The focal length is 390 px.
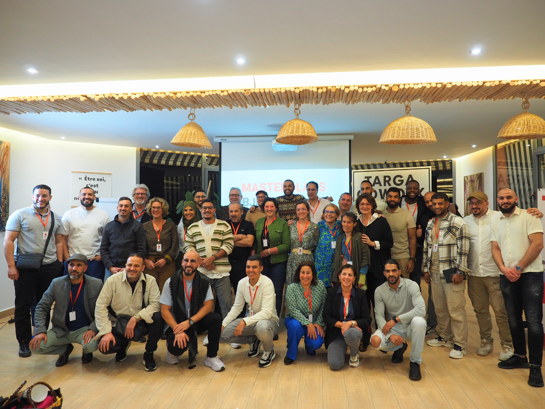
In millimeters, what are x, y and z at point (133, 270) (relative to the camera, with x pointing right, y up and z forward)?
(-1346, -635, 3797)

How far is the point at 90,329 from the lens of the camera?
3.76 metres

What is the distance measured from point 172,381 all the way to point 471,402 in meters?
2.44

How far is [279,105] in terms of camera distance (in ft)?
16.6

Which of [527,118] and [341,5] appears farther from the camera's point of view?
[527,118]

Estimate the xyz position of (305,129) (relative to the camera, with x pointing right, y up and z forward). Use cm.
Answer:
(34, 78, 409)

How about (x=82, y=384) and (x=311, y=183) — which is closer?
(x=82, y=384)

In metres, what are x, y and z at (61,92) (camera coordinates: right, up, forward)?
(-2.49, 1.32, 4.64)

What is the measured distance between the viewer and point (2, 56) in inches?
142

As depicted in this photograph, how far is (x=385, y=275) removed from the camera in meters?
3.97

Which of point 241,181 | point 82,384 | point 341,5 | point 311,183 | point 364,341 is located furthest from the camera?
point 241,181

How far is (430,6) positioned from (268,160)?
16.0 feet

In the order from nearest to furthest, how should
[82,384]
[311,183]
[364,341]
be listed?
[82,384] → [364,341] → [311,183]

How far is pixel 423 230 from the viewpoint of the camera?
484 centimetres

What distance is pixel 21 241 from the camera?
413 centimetres

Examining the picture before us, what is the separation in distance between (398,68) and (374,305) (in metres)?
2.44

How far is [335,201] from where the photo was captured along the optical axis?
23.8 ft

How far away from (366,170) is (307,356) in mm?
6661

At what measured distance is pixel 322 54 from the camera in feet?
11.8

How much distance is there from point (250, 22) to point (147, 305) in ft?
9.04

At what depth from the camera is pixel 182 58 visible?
369 centimetres

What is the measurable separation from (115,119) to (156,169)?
3.01 metres

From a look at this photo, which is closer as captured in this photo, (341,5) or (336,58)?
(341,5)
